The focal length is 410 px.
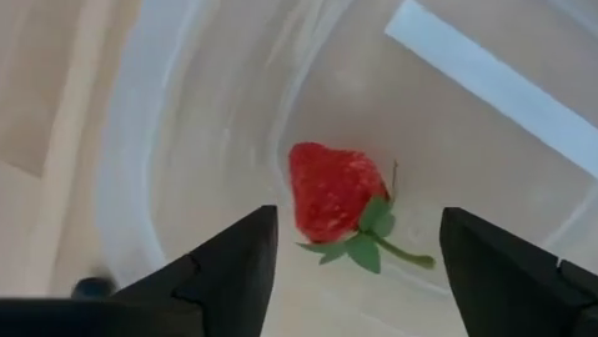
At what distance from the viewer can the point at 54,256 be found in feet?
0.597

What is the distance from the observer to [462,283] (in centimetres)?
9.2

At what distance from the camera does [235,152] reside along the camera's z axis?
0.151 meters

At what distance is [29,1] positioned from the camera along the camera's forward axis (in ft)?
0.498

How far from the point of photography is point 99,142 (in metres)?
0.162

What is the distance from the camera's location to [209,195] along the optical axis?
158 mm

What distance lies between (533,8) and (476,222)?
0.072m

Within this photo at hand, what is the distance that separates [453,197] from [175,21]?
0.378ft

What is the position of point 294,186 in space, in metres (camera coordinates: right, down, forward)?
(-0.001, 0.006, 0.135)

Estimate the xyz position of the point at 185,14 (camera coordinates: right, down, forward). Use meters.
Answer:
(-0.039, -0.054, 0.141)

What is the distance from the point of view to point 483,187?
0.442ft

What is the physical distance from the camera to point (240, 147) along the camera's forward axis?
15.0 centimetres

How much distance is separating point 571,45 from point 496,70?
0.074 feet

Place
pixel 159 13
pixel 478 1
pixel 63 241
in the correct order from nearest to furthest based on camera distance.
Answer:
1. pixel 478 1
2. pixel 159 13
3. pixel 63 241

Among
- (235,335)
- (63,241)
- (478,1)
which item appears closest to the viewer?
(235,335)

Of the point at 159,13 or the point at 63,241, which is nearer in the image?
the point at 159,13

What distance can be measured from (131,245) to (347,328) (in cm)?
9.5

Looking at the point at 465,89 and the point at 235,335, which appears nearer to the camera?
the point at 235,335

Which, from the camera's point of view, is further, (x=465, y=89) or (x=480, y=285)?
(x=465, y=89)

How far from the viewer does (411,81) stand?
13.0 cm

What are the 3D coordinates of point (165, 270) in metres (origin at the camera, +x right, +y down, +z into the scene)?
(-0.023, 0.017, 0.072)

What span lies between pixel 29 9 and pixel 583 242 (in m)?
0.216

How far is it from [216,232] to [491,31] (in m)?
0.121
